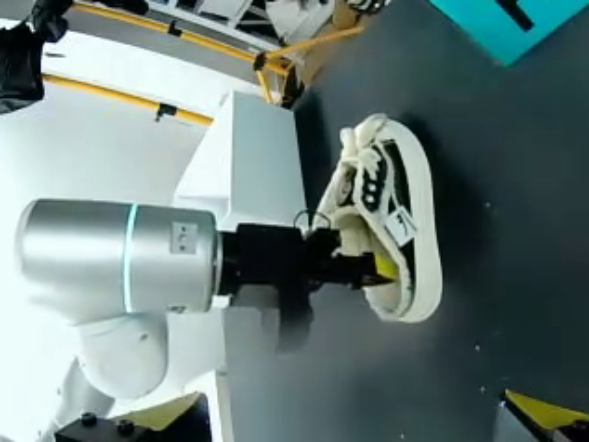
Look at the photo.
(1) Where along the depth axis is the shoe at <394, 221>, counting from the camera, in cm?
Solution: Around 39.0cm.
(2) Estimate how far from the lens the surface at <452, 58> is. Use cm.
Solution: Around 44.6cm.
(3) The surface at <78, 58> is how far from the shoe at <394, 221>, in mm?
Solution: My estimate is 2298mm.
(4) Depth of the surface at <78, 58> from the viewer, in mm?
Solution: Estimated at 1926mm.
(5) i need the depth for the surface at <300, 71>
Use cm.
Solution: It's about 246.2cm away.
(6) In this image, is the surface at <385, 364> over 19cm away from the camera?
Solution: Yes
